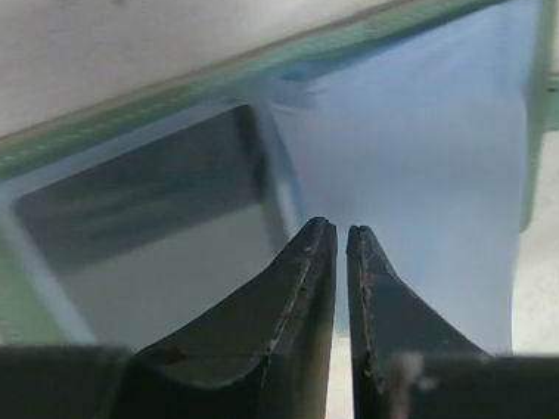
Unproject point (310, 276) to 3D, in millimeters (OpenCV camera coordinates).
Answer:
(6, 11, 110)

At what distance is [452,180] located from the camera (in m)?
0.180

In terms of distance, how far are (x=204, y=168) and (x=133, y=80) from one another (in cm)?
2.7

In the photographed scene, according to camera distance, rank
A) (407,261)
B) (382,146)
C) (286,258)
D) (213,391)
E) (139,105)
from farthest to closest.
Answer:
(407,261) > (382,146) > (139,105) > (286,258) > (213,391)

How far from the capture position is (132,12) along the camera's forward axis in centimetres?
12.7

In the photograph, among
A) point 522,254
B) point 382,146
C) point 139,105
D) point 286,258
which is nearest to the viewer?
point 286,258

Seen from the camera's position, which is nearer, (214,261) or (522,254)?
(214,261)

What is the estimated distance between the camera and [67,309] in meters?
0.162

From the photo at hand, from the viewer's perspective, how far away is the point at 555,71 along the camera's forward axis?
0.186 metres

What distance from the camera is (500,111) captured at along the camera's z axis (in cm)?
17.5

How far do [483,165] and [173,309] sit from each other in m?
0.096

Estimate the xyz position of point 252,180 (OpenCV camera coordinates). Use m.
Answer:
(-0.006, -0.007, 0.159)

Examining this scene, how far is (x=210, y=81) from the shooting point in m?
0.143

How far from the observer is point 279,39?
14.3cm

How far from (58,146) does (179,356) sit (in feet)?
0.254

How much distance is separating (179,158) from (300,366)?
0.069 m

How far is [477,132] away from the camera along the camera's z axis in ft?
0.575

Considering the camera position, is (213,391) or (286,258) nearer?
(213,391)

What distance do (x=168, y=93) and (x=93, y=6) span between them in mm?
24

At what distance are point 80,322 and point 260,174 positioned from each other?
2.23 inches

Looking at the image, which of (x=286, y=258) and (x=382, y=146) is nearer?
(x=286, y=258)

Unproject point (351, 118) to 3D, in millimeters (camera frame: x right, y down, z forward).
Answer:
(18, -22, 155)

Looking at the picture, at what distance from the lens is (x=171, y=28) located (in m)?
0.132
